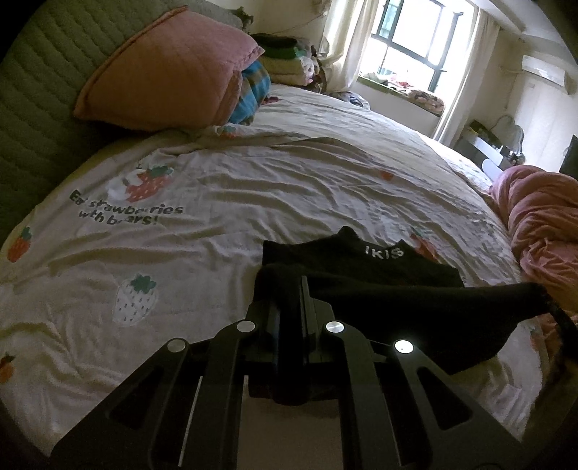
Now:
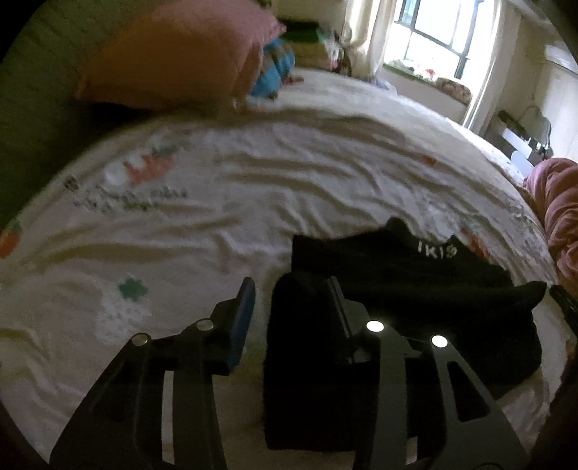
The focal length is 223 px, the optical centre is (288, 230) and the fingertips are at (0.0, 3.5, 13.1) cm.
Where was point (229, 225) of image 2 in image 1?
[215, 234]
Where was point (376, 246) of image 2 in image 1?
[329, 250]
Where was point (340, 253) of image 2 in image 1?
[300, 256]
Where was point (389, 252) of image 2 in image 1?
[338, 254]
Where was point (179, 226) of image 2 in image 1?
[176, 235]
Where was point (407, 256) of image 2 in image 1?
[357, 257]
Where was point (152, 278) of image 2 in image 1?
[158, 275]
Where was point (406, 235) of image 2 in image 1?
[355, 241]
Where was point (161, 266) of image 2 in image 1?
[165, 266]
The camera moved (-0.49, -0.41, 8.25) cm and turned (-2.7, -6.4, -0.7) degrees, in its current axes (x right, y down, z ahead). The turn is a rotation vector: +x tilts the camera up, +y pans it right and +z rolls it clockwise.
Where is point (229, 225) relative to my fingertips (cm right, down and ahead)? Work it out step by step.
In image 1: (215, 234)
Lens distortion: too large to triangulate
Depth by eye ≈ 24.8 cm
Right of the camera ≈ -6.8 cm
Down from the camera ≈ -0.6 cm
From the fingertips = (right, down, depth) − fingertips = (-6.8, -0.6, 24.8) − (0.0, 3.5, 13.1) = (-6.8, -4.1, 11.7) cm
Would closing now pinch that exact spot? no
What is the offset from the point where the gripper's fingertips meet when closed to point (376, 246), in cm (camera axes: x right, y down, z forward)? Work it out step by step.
In image 1: (329, 250)
Lens distortion: too large to triangulate
Depth by eye ≈ 25.1 cm
Right of the camera ≈ 10.5 cm
Down from the camera ≈ 1.8 cm
From the fingertips = (right, down, depth) − fingertips = (10.5, 1.8, 25.1) − (0.0, 3.5, 13.1) = (10.5, -1.7, 12.0) cm
Would closing now pinch that exact spot? no
